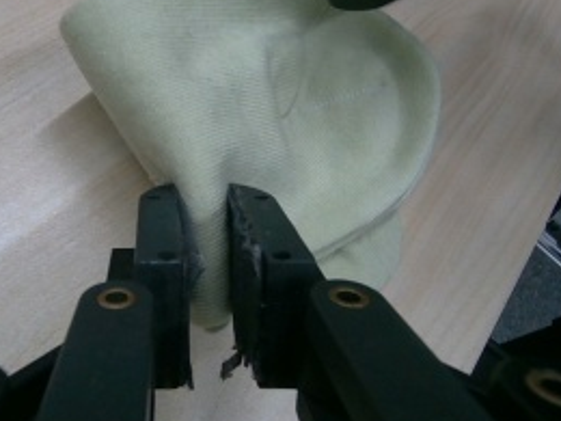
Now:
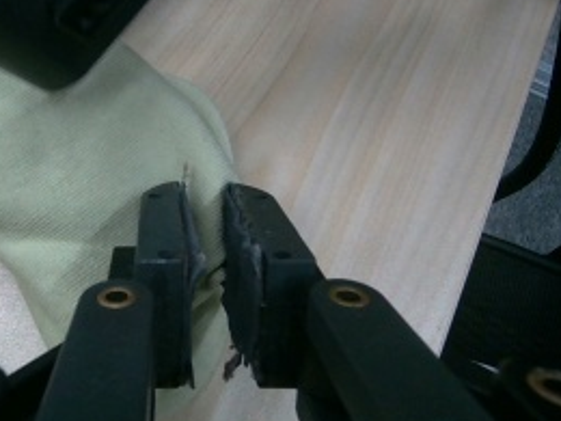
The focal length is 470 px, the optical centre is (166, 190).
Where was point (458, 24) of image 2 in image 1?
[521, 106]
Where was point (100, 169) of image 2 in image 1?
[247, 122]
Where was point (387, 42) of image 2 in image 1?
[464, 101]
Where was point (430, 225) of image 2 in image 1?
[478, 263]
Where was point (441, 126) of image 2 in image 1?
[497, 184]
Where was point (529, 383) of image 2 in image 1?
on the gripper
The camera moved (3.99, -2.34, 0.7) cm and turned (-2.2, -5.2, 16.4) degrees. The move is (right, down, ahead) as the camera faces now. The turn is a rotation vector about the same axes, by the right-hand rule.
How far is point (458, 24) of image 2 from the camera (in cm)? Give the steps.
Same point in image 1: (521, 106)
Lens distortion: small
Corrected for the turn = (521, 106) rotated by (2.2, 5.2, -16.4) degrees = (552, -32)
Disparity in x = 552 − 458 = 94 px
Pixels from centre = 552 − 166 = 386 px
Depth = (focal length × move right − pixels from centre × move ahead) ÷ disparity = (470 × 3.99 − 386 × 0.7) ÷ 94 = (1875.3 − 270.2) ÷ 94 = 1605.1 ÷ 94 = 17.1 cm
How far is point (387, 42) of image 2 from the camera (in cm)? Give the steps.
Same point in image 1: (464, 101)
Lens distortion: small
Corrected for the turn = (464, 101) rotated by (2.2, 5.2, -16.4) degrees = (487, -17)
Disparity in x = 487 − 387 = 100 px
Pixels from centre = 487 − 166 = 321 px
Depth = (focal length × move right − pixels from centre × move ahead) ÷ disparity = (470 × 3.99 − 321 × 0.7) ÷ 100 = (1875.3 − 224.7) ÷ 100 = 1650.6 ÷ 100 = 16.5 cm
